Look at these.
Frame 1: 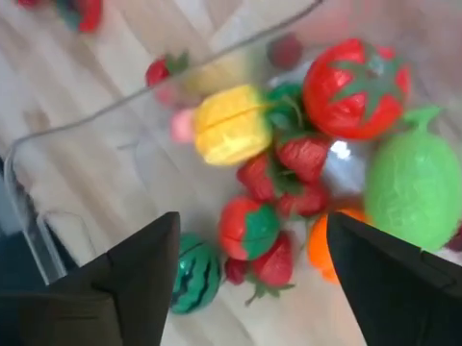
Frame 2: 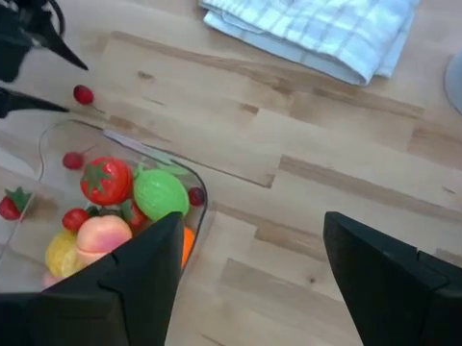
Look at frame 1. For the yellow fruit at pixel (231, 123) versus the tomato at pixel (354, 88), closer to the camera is the tomato.
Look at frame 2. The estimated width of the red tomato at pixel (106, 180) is 5.2 centimeters.
